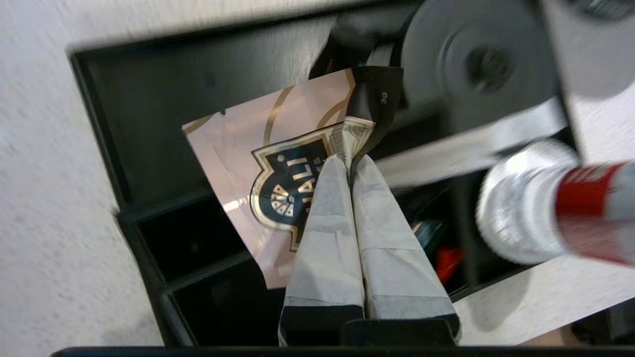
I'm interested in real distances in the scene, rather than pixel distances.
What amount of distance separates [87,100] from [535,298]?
1.294 ft

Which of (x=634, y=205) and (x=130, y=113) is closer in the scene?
(x=634, y=205)

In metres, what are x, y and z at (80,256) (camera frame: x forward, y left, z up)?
(0.219, 0.161, -0.051)

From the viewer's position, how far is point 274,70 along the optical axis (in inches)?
9.47

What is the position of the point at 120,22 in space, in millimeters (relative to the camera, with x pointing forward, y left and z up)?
(227, 139, 113)

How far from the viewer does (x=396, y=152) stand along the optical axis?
17.1cm

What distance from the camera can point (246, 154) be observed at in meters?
0.148

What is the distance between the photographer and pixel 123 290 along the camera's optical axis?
224 millimetres

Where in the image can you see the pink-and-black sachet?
[238, 148]

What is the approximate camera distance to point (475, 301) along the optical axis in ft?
0.914

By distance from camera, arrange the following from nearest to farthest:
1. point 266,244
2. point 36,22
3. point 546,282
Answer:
point 266,244, point 36,22, point 546,282

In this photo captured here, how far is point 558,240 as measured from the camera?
0.203m

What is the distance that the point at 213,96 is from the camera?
234 millimetres

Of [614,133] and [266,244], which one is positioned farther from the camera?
[614,133]

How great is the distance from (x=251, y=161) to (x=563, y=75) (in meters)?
0.316

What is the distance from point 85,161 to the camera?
0.222 metres

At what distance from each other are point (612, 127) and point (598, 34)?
91 millimetres

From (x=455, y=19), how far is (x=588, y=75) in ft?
0.547
